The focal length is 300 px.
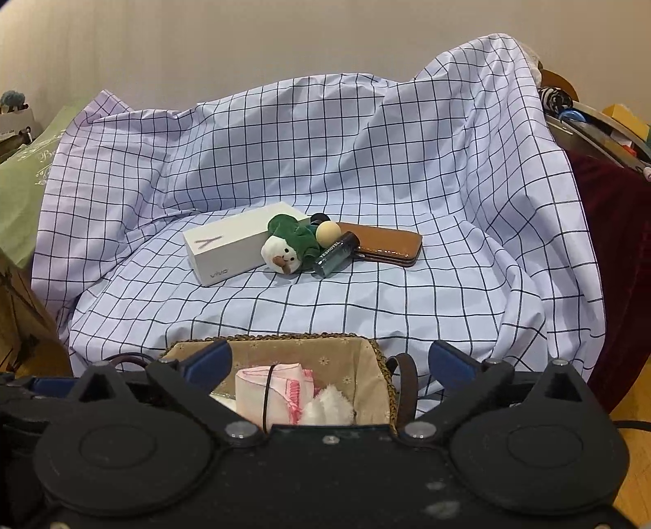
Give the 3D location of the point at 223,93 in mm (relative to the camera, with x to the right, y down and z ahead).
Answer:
(-235, -391, 593)

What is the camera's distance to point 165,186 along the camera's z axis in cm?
62.0

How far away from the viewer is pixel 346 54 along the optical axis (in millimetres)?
546

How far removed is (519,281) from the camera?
28.7cm

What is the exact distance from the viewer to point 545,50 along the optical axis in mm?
471

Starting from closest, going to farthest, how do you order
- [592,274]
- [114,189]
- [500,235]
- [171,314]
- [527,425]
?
1. [527,425]
2. [592,274]
3. [171,314]
4. [500,235]
5. [114,189]

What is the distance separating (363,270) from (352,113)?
0.356 m

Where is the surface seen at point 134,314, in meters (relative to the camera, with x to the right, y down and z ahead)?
(-0.262, 0.068, 0.355)

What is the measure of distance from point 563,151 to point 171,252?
62.6 centimetres

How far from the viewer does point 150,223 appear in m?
0.550

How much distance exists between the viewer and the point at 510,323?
269mm

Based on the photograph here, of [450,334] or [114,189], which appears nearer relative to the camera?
[450,334]

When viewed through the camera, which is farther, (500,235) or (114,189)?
(114,189)

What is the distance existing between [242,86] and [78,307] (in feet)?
1.839

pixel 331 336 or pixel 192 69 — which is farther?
pixel 192 69

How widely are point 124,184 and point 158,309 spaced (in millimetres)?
329

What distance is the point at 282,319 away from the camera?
33.2 centimetres

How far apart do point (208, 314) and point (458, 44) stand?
2.357 ft

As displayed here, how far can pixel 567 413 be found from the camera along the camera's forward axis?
0.047 metres

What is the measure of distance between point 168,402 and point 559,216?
0.380m

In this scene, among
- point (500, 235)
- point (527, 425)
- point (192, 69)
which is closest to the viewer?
point (527, 425)

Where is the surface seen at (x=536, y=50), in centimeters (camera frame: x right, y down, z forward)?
(52.4, -54.0, 47.8)

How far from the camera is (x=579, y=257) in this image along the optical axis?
0.240 meters
